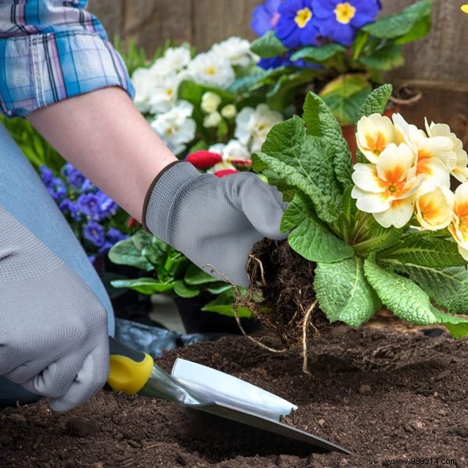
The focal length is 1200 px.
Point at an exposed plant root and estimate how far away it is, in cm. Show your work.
Position in the image: (281, 296)
Endpoints: (257, 243), (308, 373)
Apparent span = sqrt((308 - 257)^2 + (373 - 243)^2) = 140 px
Actual span: about 12.9 cm
Distance = focal length * actual span / apparent span = 1200 * 12.9 / 140 = 110.6 cm
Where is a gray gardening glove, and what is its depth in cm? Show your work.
Position in the image: (213, 217)
Endpoints: (146, 200), (285, 235)
Apparent span = sqrt((285 - 146)^2 + (235 - 200)^2) = 143 px
Actual span: about 13.5 cm
Distance = focal length * actual span / apparent span = 1200 * 13.5 / 143 = 113.3 cm
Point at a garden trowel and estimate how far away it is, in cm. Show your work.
Position in the image: (206, 391)
Endpoints: (110, 359), (349, 452)
Apparent span = sqrt((349 - 110)^2 + (452 - 359)^2) = 256 px
Actual span: about 23.0 cm
Distance = focal length * actual span / apparent span = 1200 * 23.0 / 256 = 107.8 cm
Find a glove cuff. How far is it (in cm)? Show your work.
Position in the image: (166, 196)
Endpoints: (149, 232), (183, 161)
Apparent span = sqrt((183 - 149)^2 + (232 - 161)^2) = 79 px
Actual span: about 7.6 cm
Distance = focal length * actual span / apparent span = 1200 * 7.6 / 79 = 115.4 cm
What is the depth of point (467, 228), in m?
1.046
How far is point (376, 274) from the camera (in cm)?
106.4
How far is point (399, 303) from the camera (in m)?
1.045
